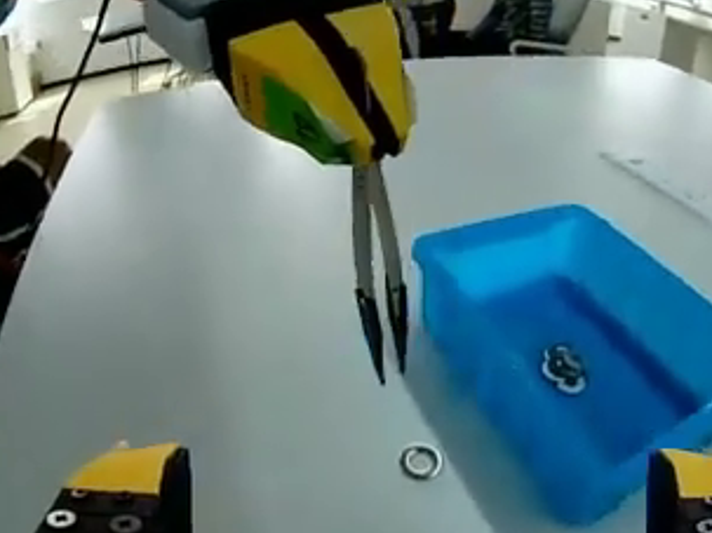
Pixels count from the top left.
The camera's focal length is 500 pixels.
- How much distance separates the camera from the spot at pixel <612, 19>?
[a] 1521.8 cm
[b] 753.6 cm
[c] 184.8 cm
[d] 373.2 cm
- d
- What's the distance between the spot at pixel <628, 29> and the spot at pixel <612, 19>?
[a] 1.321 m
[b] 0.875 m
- a
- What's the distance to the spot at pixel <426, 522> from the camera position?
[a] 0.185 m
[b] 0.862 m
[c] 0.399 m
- a
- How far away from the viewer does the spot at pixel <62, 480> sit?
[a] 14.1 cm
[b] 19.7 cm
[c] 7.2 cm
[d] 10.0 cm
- b
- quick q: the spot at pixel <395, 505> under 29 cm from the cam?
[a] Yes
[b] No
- a
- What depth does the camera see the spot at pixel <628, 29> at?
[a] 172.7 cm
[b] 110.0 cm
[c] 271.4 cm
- c
